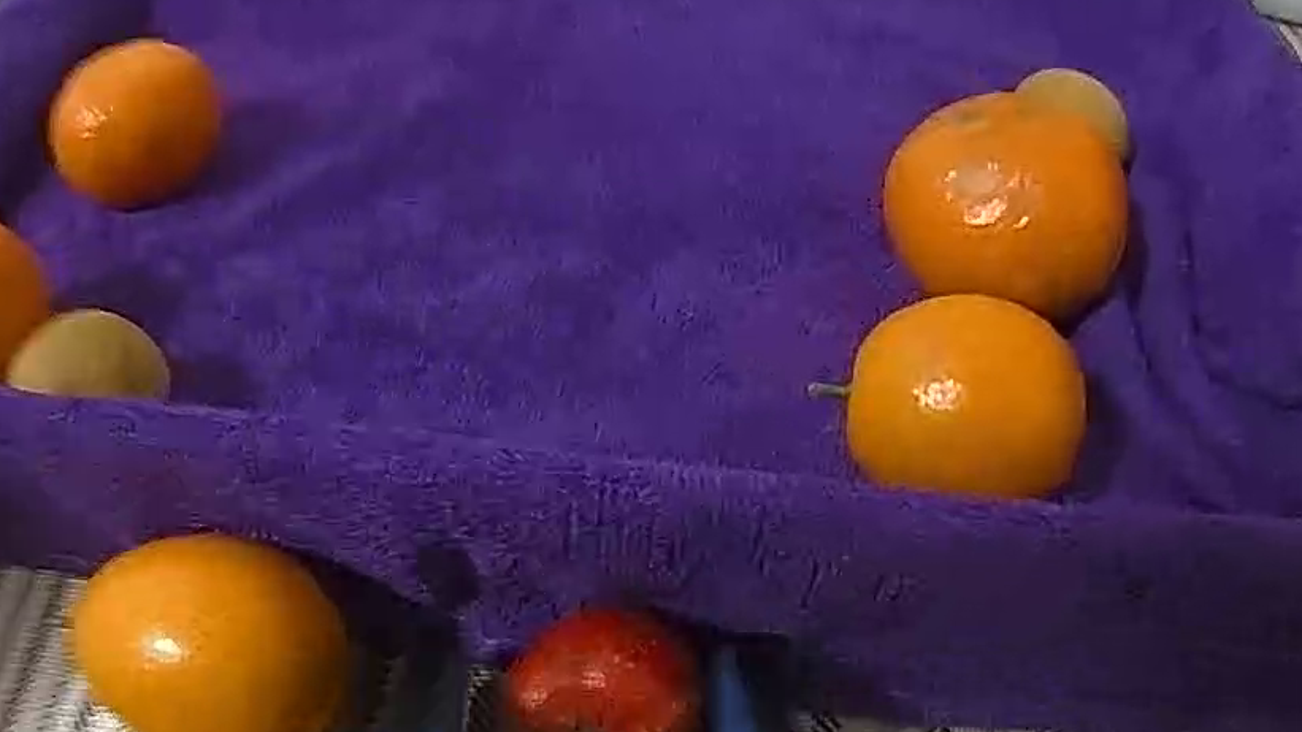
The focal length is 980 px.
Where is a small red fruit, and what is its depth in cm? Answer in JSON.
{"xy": [603, 702], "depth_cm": 10.8}
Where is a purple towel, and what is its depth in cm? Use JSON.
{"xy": [571, 95], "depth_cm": 21.6}
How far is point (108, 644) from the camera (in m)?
0.115
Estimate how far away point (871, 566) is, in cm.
10.3
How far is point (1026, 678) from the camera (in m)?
0.110
